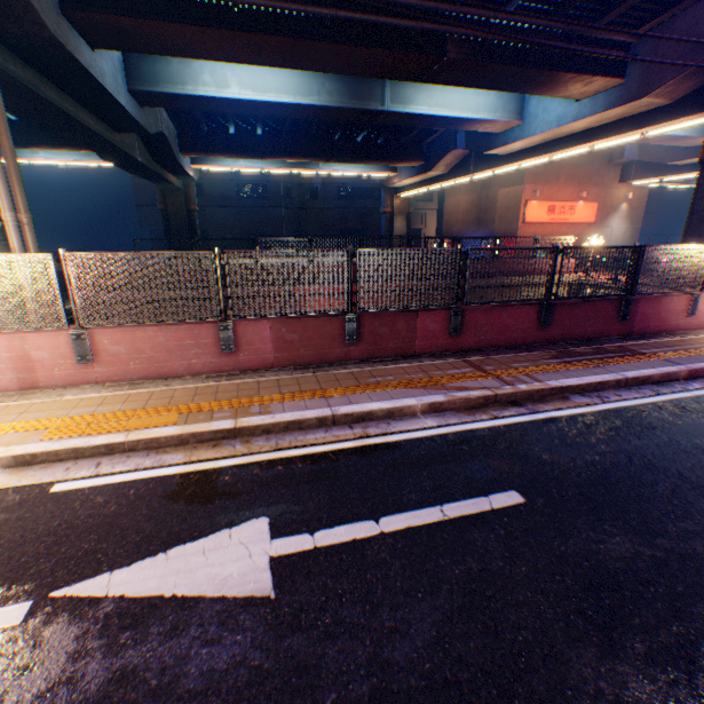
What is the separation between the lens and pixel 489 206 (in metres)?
31.4

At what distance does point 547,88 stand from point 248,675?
18652mm

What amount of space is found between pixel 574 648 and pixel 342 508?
213 centimetres

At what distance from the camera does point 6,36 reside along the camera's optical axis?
334 inches

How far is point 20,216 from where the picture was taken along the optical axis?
7.41m

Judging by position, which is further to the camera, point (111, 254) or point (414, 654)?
point (111, 254)

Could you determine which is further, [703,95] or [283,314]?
[703,95]

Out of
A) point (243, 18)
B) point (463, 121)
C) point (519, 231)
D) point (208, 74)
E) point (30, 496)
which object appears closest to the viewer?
point (30, 496)

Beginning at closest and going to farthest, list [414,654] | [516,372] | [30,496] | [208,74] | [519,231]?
[414,654]
[30,496]
[516,372]
[208,74]
[519,231]

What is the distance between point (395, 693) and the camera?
2.32 metres

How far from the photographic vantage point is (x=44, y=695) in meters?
2.31

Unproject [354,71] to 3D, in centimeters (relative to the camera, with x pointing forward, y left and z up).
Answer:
(1239, -8, 957)

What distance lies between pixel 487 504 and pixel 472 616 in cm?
131

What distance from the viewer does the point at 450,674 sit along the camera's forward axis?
2417 mm

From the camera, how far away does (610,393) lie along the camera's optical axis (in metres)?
6.58

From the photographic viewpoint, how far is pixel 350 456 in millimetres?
4769

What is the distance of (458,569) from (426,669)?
863 mm

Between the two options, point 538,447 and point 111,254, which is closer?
point 538,447

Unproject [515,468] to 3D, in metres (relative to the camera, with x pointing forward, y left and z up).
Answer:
(4.51, -2.01, -1.43)

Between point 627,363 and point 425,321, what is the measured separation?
165 inches

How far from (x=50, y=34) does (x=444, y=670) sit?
13.6m

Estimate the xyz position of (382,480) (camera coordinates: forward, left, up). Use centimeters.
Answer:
(430, -36, -150)

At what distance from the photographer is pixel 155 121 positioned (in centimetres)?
1789
